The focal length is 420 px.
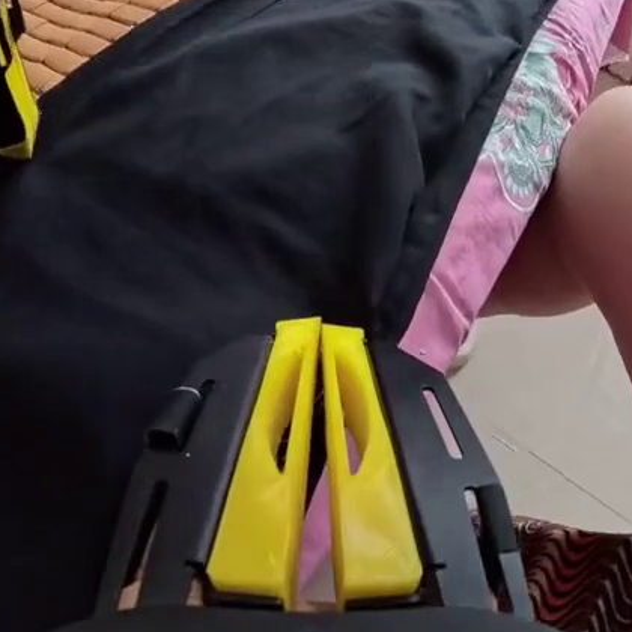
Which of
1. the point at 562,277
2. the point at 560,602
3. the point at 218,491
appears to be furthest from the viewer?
the point at 562,277

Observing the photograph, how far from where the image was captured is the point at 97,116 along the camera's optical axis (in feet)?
0.736

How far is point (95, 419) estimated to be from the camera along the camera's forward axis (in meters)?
0.158

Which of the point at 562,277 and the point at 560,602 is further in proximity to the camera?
the point at 562,277

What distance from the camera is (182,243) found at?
0.193 m

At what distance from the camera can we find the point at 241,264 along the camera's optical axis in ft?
0.623

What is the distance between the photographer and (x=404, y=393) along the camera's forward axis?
3.77 inches

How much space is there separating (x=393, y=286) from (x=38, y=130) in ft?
0.765

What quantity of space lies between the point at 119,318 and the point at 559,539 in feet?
1.279

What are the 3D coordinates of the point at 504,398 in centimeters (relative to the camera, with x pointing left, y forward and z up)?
(-33.1, 69.4, -14.3)

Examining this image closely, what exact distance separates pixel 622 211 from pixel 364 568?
26.0cm

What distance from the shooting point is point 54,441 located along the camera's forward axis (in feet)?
0.500

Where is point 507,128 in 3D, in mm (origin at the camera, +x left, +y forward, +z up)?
(-131, 258, 129)

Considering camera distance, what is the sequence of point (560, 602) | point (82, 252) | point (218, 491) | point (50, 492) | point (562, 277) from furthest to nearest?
point (562, 277) → point (560, 602) → point (82, 252) → point (50, 492) → point (218, 491)

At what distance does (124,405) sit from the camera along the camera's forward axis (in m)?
0.161

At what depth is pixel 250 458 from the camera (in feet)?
0.264

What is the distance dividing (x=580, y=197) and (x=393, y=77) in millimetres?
152

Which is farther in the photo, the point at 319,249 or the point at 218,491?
the point at 319,249

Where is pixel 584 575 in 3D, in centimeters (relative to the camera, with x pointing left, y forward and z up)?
(-20.7, 25.2, -20.1)

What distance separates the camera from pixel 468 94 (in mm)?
242

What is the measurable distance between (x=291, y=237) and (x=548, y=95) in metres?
0.258

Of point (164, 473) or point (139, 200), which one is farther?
point (139, 200)

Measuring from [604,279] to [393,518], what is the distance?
0.252 meters
